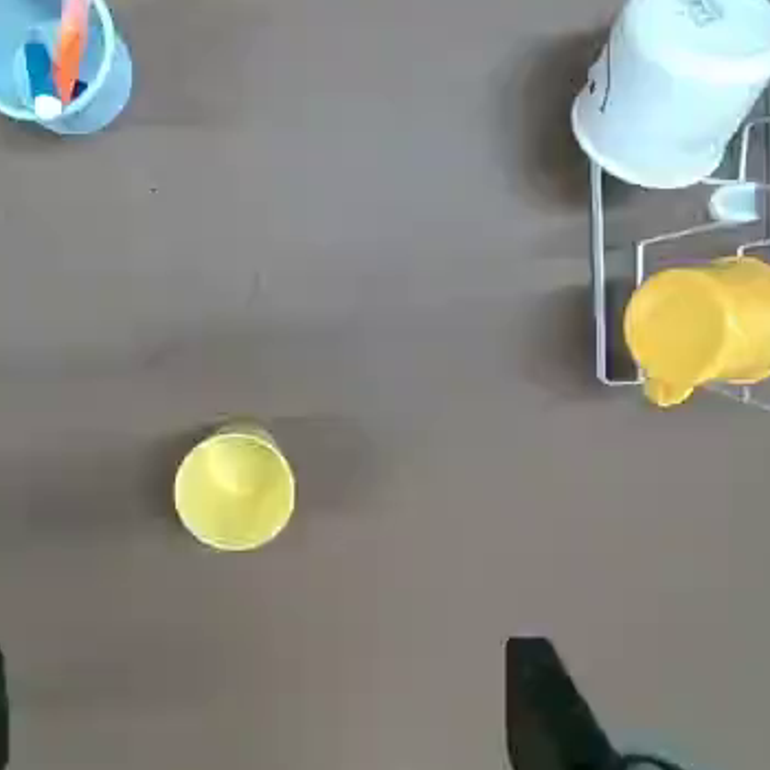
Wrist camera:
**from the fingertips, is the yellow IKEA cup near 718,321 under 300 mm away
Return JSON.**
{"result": false}

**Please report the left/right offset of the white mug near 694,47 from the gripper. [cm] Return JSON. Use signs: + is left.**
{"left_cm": -20.6}

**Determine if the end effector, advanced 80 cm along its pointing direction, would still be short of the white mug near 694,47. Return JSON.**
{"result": false}

